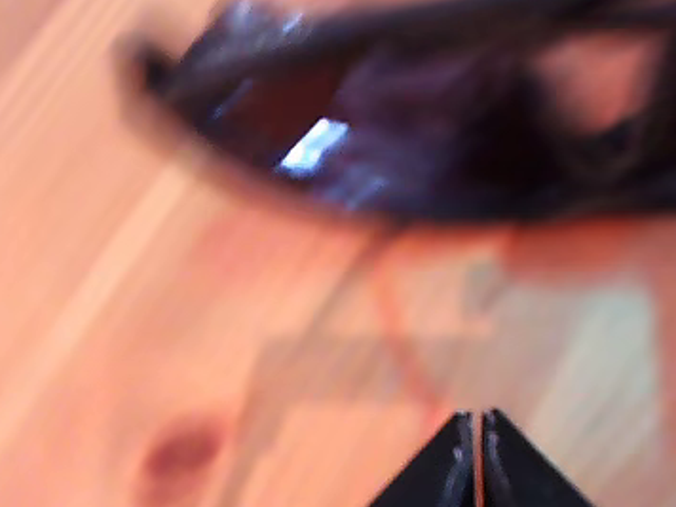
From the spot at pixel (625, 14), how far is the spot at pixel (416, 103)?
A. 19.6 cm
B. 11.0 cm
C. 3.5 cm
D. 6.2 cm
C

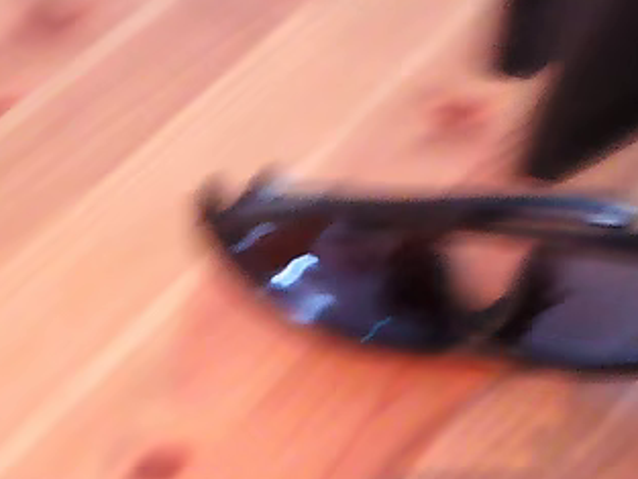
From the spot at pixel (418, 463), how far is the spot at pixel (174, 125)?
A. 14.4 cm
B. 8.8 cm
A

